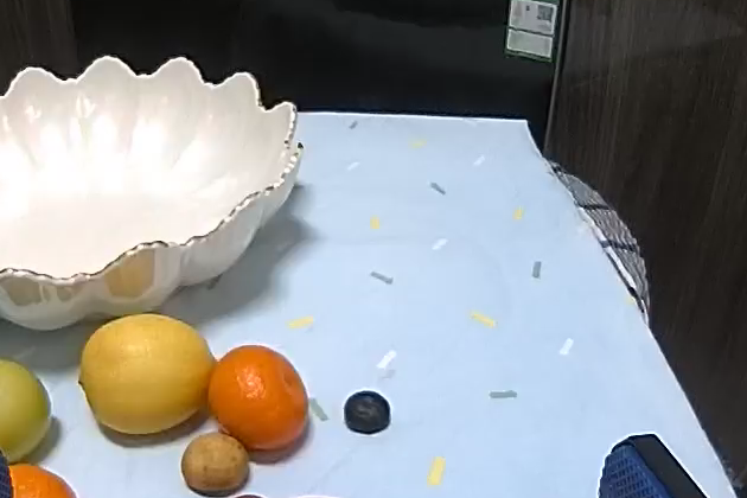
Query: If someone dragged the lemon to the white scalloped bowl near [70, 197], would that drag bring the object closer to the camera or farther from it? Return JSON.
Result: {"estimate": "farther"}
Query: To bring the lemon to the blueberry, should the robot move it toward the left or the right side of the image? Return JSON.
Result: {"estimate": "right"}
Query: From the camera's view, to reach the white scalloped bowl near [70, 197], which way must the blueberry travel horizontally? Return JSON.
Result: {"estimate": "left"}
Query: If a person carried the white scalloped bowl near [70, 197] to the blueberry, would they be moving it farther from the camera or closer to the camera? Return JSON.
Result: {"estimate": "closer"}
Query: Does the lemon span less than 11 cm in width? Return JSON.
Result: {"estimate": true}
